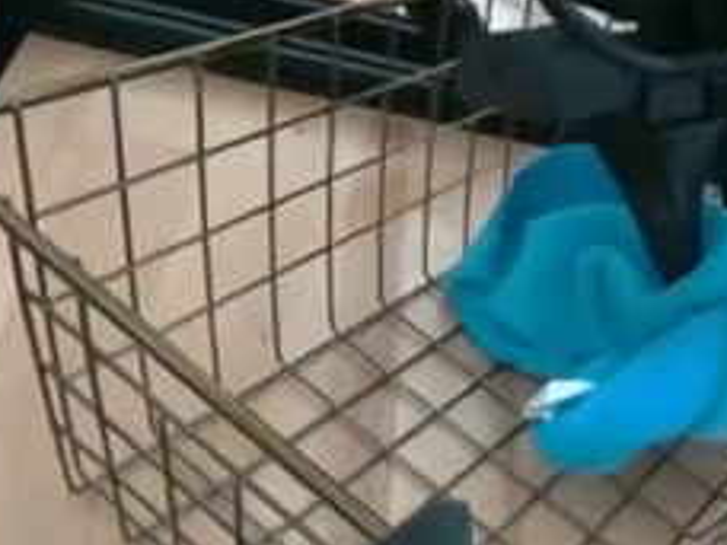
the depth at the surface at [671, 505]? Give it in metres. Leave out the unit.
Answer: 0.375
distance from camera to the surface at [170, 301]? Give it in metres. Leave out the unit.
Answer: 0.415
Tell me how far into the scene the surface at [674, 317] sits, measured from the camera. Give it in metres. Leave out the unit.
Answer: 0.345
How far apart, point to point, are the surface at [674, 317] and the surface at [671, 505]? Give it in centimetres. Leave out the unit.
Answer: 8.0
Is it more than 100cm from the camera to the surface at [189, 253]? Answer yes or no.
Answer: No.
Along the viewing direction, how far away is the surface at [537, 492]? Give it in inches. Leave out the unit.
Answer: 14.5
